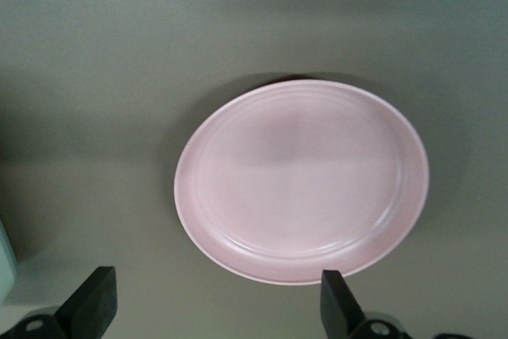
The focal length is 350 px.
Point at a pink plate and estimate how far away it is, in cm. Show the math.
Location: (303, 178)
Edge pixels: (175, 182), (427, 182)
Span in the image = 427 - 175 = 252 px
True span ≈ 20.1 cm
Distance = focal length · true span / span in the image = 350 · 20.1 / 252 = 27.9 cm
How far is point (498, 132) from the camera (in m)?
0.274
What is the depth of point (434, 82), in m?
0.256
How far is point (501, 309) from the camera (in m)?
0.379
